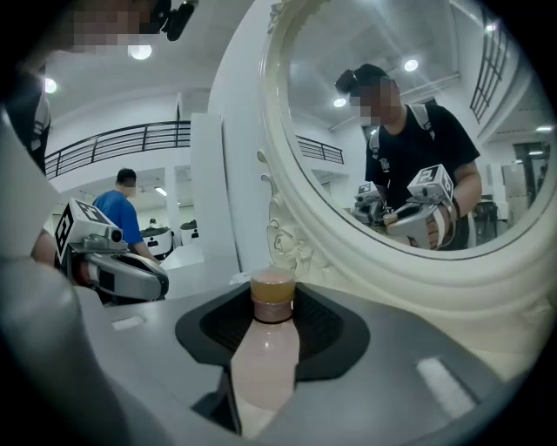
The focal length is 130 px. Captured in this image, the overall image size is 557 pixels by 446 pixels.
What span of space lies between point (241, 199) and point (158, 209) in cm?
458.7

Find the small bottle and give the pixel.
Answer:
(265, 356)

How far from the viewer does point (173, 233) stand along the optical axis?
2.069 metres

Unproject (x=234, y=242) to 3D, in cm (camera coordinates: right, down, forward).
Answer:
(-31.2, 16.3, 93.3)

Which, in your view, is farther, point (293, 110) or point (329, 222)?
point (293, 110)

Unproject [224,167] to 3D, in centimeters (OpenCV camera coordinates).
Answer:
(-39.4, -39.2, 90.2)

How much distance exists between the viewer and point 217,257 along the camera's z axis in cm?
87.4

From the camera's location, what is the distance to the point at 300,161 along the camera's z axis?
0.800ft

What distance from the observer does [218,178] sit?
2.908 feet

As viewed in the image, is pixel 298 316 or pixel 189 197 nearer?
pixel 298 316

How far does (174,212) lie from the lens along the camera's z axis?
2299mm

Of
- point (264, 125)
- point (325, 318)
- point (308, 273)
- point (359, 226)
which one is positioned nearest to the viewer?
point (325, 318)

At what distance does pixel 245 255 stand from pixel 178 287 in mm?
562

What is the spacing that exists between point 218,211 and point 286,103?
0.798 metres

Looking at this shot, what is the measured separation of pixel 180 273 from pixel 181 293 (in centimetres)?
15.6

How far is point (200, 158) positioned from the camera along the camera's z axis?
2.696 feet

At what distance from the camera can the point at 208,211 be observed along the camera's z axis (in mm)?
852

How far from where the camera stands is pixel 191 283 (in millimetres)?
785
